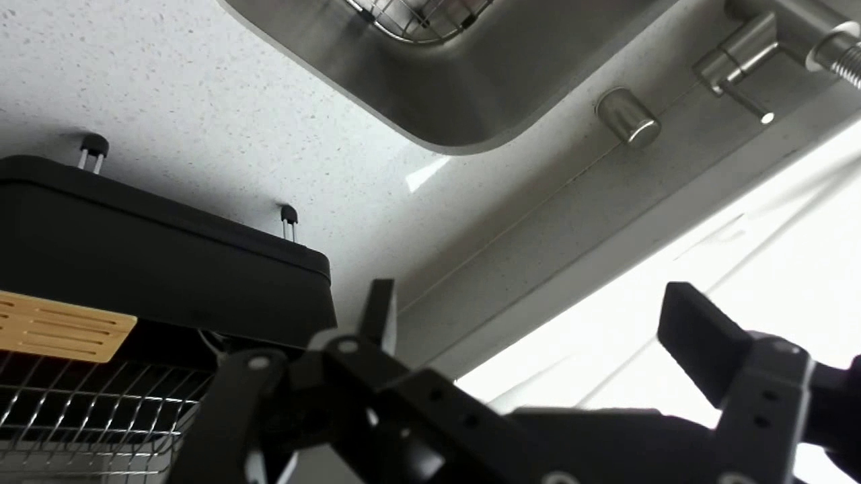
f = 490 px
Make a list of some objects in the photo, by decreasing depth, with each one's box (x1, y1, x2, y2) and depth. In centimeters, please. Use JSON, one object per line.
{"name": "stainless steel sink", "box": [219, 0, 677, 155], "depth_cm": 67.7}
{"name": "metal wire basket", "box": [0, 352, 211, 484], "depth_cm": 60.6}
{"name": "metal cylindrical cap", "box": [596, 87, 661, 149], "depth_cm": 56.9}
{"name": "metal faucet", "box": [694, 0, 861, 124], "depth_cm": 46.4}
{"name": "black dish rack", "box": [0, 135, 335, 484], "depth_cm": 41.1}

